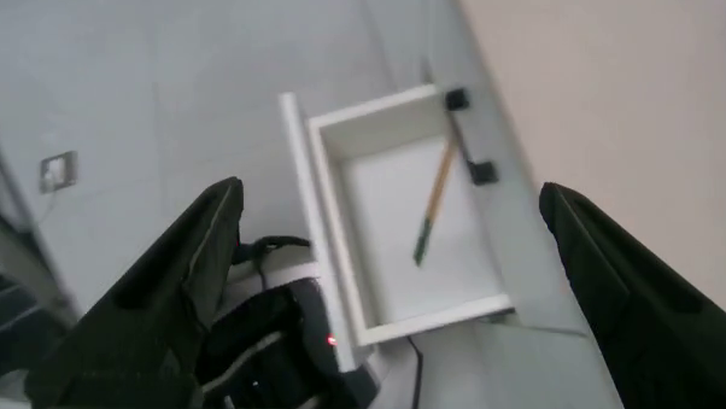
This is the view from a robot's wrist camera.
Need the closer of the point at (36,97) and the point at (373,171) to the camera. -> point at (373,171)
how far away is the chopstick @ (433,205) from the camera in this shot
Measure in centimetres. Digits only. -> 66.8
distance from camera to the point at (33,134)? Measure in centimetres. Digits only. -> 138.4
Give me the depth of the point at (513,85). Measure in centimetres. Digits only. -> 26.4
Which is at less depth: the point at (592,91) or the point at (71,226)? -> point at (592,91)
